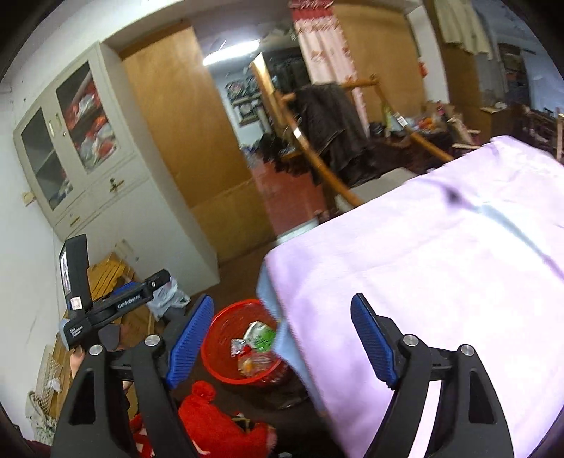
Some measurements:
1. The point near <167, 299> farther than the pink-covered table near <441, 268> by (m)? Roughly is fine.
0.87 m
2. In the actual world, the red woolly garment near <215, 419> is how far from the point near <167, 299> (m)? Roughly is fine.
0.97 m
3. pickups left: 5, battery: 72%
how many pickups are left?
5 pickups
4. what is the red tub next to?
The red tub is on the floor next to the cloth-covered table.
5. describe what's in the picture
A tilted view of a cluttered room with a large cloth-covered table, a tall cabinet, a red tub on the floor and black gripper parts in the foreground.
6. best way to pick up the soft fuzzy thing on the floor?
pinch a fold and lift gently
